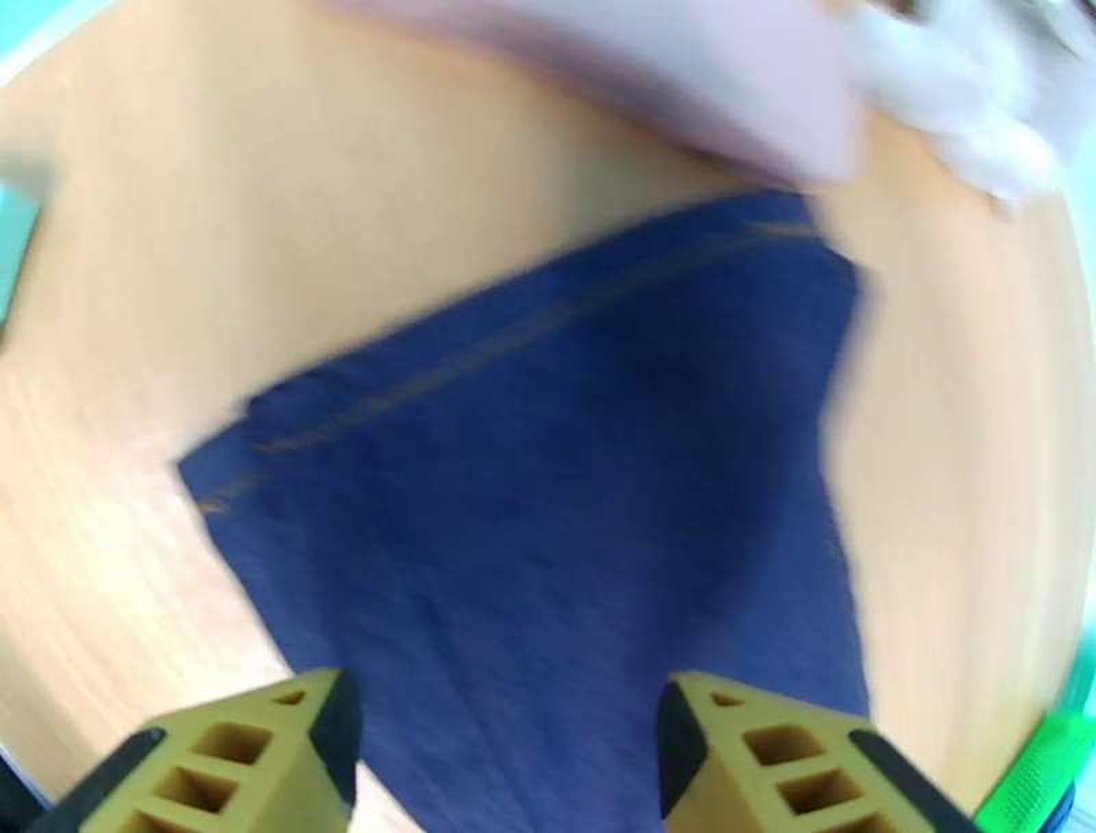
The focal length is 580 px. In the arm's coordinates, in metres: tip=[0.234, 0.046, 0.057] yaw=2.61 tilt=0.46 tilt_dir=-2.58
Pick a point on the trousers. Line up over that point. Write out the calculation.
Trousers: pixel (576, 519)
Going straight down, the gripper lands at: (479, 601)
Error right in the picture ≈ 0.024 m
Error up in the picture ≈ 0.020 m
Picture right, in the arm's axes = (cos(yaw), sin(yaw)) = (cos(2.61), sin(2.61)) = (-0.862, 0.507)
Picture up, in the arm's axes = (-sin(yaw), cos(yaw)) = (-0.507, -0.862)
Move = error right × picture right + error up × picture up = 0.024 × (-0.862, 0.507) + 0.020 × (-0.507, -0.862) = (-0.031, -0.005) m
Goal = tip + move = (0.234, 0.046) + (-0.031, -0.005) = (0.203, 0.041) m
Distance to move = √((-0.031)² + (-0.005)²) = 0.031 m
Lined up already (within 0.02 m)? 0.031 ≥ 0.02, so no
